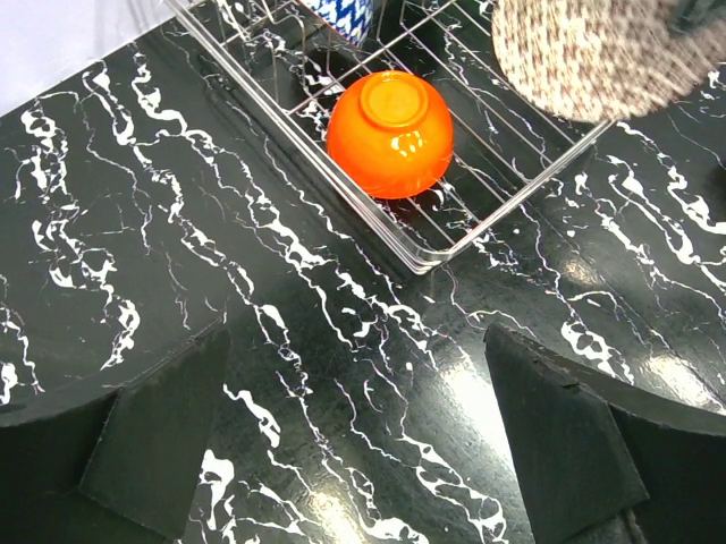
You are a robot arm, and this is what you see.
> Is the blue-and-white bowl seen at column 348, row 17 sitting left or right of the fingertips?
For the blue-and-white bowl seen at column 348, row 17, it's left.
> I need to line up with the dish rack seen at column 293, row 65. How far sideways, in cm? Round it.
About 7 centimeters left.
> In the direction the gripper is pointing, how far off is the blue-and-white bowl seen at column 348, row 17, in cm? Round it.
31 centimeters forward.
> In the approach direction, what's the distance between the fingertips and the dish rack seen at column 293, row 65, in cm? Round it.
I'd say 38 centimeters.
